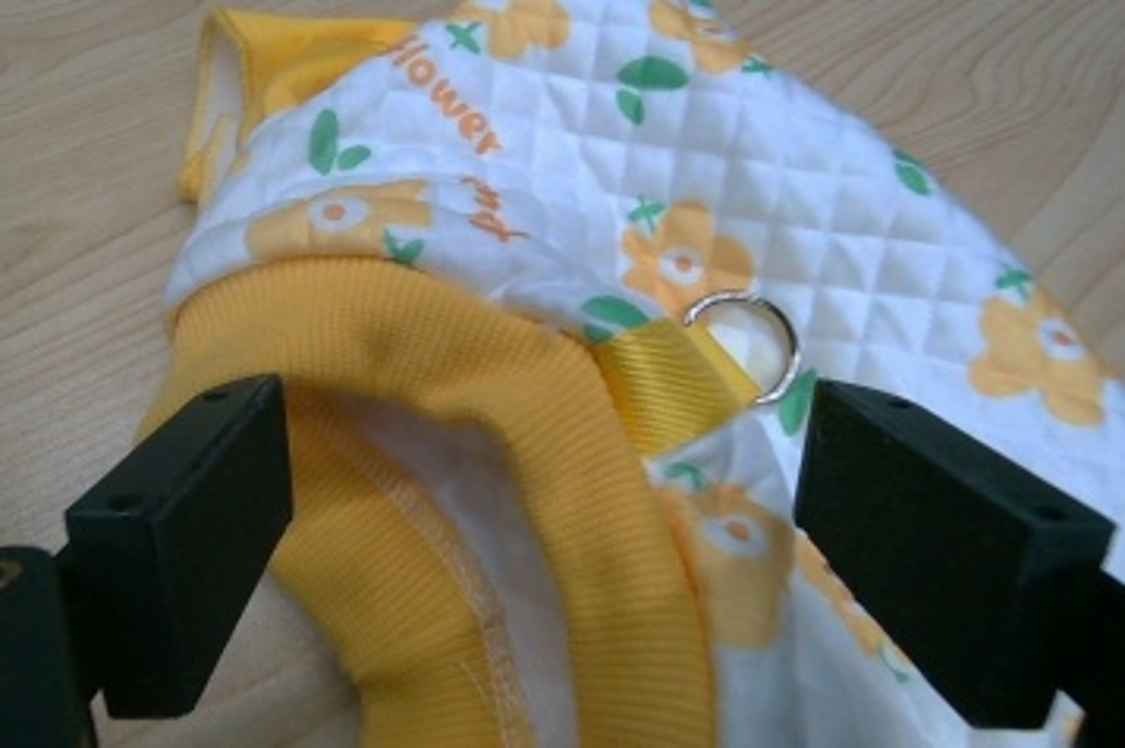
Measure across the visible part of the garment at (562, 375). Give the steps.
Real size: about 16.1 cm
Edges: (168, 375), (1104, 375)
Size in the image = 1104 - 168 = 936 px
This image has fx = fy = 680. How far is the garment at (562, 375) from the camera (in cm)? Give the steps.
Depth = focal length * real size / size in the image = 680 * 16.1 / 936 = 11.7 cm
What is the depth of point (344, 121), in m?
0.13
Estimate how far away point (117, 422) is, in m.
0.14
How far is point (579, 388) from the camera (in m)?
0.10
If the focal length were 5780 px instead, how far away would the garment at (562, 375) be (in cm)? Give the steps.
Depth = focal length * real size / size in the image = 5780 * 16.1 / 936 = 99.4 cm
